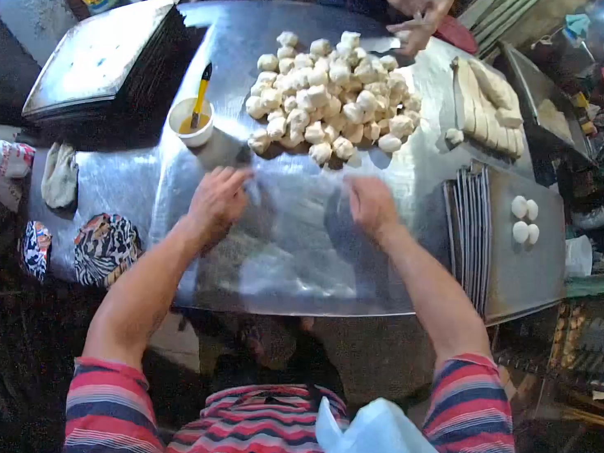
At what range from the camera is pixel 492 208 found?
42.4 centimetres

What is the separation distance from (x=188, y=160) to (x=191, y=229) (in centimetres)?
18.0

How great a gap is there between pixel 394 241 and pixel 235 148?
14.77 inches

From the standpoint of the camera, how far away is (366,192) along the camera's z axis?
18.32 inches

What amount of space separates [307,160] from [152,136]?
0.375 metres

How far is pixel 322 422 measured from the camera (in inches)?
8.49

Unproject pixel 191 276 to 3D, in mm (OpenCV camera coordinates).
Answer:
(-214, 96, 449)

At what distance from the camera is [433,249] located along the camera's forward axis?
52.3 centimetres

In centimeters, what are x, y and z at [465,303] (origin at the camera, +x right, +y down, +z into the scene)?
(23.2, 11.0, 29.3)

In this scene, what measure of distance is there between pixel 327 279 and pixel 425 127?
1.517 ft

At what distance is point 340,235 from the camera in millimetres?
514

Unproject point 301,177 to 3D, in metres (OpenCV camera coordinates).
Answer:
(0.000, -0.102, 0.518)

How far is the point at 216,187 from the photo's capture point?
406mm

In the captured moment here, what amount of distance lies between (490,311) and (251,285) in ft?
1.603

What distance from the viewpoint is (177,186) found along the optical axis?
0.479m

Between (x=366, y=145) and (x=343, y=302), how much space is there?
1.154 feet

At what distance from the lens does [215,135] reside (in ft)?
1.674

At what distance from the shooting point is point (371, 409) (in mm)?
187
